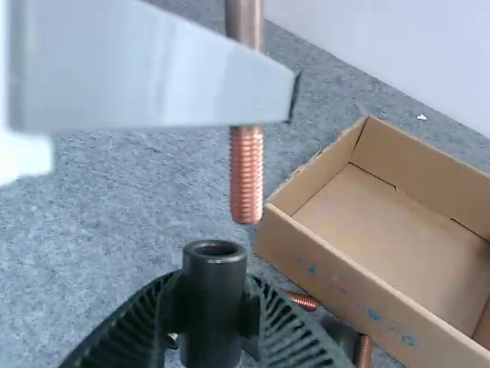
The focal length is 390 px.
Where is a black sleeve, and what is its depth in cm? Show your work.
Location: (209, 303)
Edge pixels: (175, 304), (239, 308)
Apparent size = √((239 - 175)² + (308 - 304)²) = 64 px
Real size ≈ 1.8 cm
Depth = focal length · real size / apparent size = 390 · 1.8 / 64 = 11.0 cm
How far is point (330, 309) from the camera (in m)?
0.260
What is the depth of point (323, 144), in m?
0.388
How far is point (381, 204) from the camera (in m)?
0.337
